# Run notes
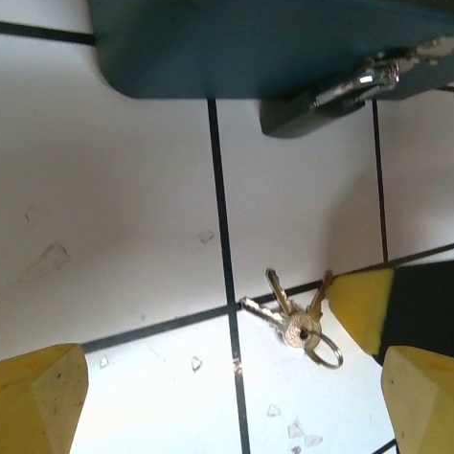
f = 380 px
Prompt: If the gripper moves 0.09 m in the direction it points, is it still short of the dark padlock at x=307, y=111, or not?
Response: no

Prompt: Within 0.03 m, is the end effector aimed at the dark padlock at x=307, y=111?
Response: no

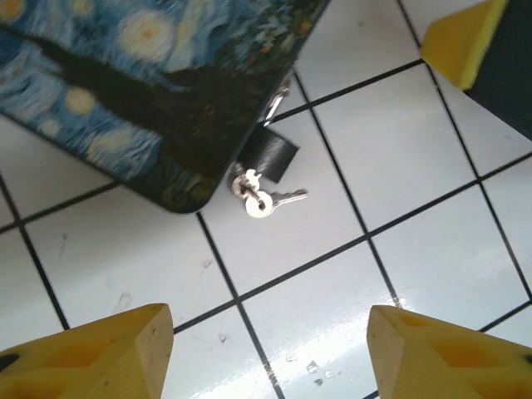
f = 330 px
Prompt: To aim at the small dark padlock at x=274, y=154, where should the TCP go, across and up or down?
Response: right by 0.005 m, up by 0.003 m

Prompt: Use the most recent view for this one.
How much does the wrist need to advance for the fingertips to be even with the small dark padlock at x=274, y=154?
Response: around 0.139 m

